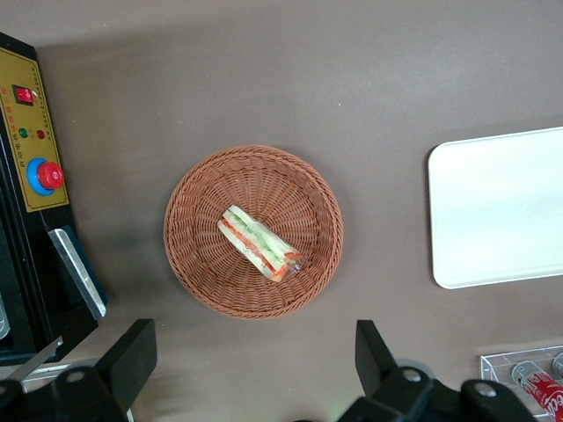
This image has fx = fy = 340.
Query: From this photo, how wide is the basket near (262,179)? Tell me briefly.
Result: About 29.0 cm, judging by the image.
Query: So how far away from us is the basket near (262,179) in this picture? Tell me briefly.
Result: 57.6 cm, roughly.
